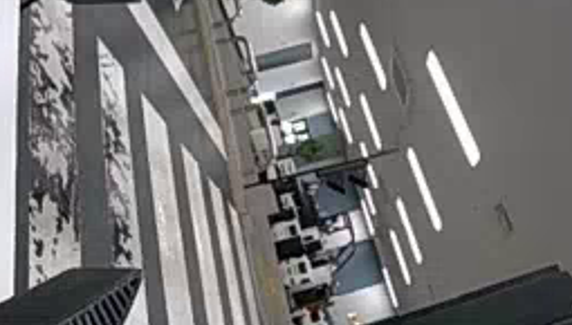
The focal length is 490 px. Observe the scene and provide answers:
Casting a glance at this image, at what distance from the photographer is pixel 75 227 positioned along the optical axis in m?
2.381

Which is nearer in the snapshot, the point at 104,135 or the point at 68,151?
the point at 68,151

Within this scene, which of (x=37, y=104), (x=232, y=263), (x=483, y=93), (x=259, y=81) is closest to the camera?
(x=37, y=104)

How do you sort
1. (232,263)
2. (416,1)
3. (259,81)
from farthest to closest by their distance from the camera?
(259,81) → (232,263) → (416,1)

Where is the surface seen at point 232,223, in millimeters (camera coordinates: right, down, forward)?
(-662, 753, 6249)

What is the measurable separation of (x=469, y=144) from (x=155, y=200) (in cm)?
289.1

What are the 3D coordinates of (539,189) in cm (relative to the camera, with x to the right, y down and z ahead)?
(188.0, 20.0, 350.2)

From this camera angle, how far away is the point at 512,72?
3.405m

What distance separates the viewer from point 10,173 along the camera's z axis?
0.666 m

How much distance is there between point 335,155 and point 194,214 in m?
4.105

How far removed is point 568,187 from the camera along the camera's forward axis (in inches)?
120.84

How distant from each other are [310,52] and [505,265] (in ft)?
15.990

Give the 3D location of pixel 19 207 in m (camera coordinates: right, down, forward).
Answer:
(-1.044, 0.173, 1.991)

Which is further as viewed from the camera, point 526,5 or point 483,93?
point 483,93

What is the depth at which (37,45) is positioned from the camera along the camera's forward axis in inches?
96.70

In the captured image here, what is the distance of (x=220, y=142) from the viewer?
276.19 inches

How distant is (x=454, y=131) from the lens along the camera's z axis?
16.606ft

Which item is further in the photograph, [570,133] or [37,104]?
[570,133]

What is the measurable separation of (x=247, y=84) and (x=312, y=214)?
10.912 ft

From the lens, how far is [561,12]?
2610 millimetres

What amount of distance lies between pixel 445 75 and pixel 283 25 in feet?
12.874

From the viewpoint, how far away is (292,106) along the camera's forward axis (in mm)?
8328

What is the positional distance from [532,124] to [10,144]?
340.5 cm
